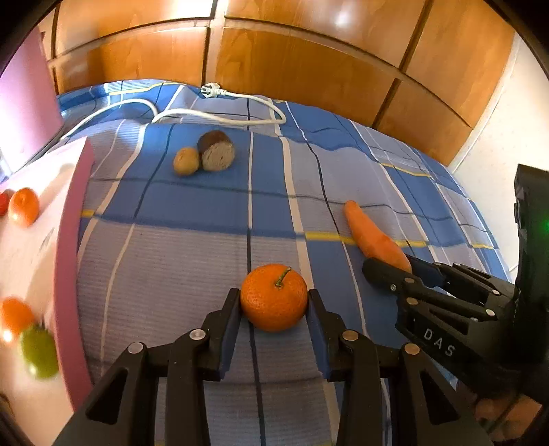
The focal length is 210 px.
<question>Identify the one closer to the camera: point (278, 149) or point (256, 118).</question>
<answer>point (278, 149)</answer>
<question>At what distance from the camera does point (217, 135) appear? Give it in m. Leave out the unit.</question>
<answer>0.179</answer>
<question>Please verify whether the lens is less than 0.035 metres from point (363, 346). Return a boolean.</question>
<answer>false</answer>
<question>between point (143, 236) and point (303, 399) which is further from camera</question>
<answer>point (143, 236)</answer>
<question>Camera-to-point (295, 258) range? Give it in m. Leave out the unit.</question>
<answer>0.156</answer>
